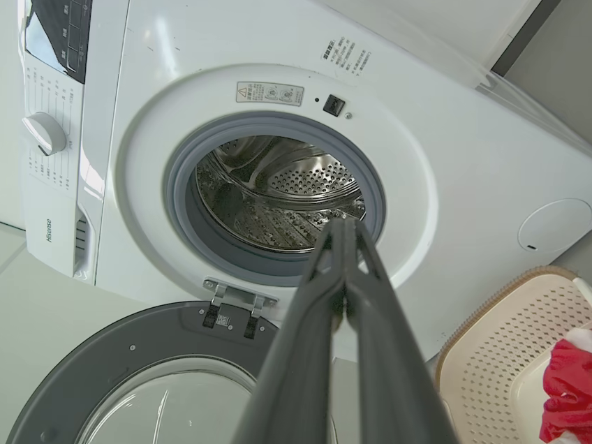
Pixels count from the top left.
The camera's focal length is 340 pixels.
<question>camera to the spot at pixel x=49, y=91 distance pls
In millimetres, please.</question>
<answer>459 millimetres</answer>
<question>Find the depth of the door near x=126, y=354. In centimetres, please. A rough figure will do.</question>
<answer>57 centimetres</answer>
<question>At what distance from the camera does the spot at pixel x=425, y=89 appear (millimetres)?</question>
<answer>383 millimetres</answer>
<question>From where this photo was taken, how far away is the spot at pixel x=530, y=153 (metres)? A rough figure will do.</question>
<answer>0.42 metres</answer>
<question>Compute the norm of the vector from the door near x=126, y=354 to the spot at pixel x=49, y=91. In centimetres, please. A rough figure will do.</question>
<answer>39 centimetres</answer>
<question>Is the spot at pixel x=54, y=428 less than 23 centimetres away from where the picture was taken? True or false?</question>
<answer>false</answer>
